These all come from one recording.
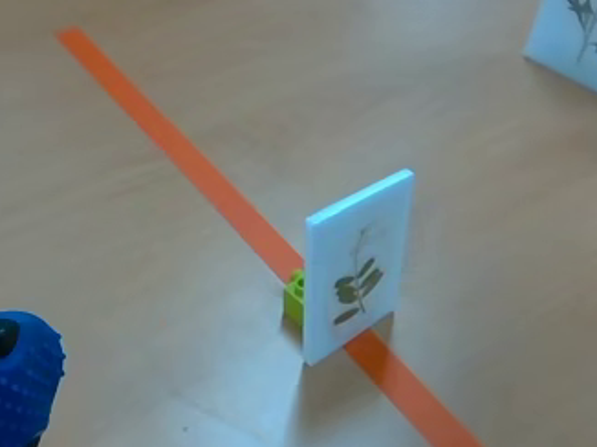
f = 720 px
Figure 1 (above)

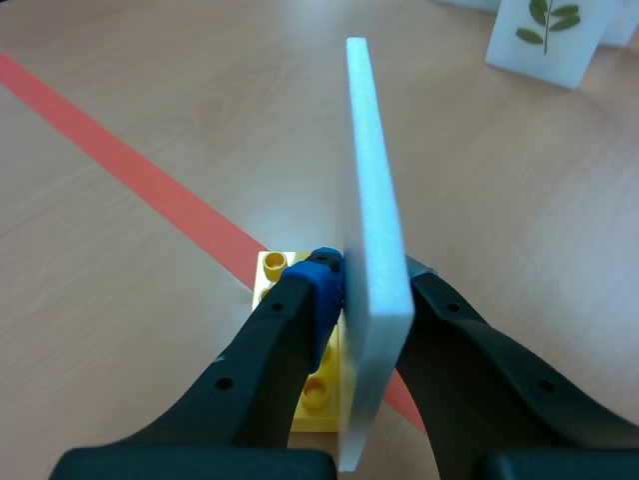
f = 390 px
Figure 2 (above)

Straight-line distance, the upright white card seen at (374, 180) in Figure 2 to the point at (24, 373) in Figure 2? 16.8 centimetres.
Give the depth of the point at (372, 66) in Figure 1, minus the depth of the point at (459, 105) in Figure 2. 31.4 centimetres.
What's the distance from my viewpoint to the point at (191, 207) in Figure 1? 43.9 centimetres.
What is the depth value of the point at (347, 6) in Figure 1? 62.0 centimetres.
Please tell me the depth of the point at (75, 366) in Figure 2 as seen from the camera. 15.9 centimetres.
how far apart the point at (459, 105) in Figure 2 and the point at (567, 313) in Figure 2 14.5 centimetres.
